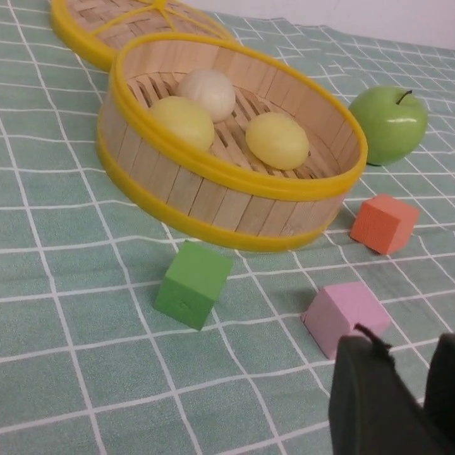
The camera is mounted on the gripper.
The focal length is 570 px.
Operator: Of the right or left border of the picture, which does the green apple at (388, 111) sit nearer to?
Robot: right
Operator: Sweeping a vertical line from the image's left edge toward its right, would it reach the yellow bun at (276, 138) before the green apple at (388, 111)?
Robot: yes
